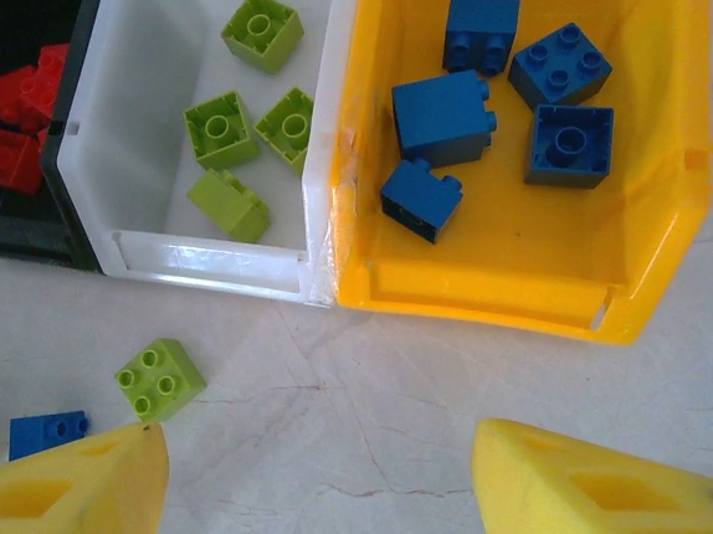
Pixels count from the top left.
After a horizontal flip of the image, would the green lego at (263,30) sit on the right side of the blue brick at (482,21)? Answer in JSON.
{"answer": "yes"}

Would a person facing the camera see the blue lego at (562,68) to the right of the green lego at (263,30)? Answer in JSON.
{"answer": "no"}

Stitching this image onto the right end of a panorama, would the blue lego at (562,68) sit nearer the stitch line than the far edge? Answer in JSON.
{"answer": "no"}

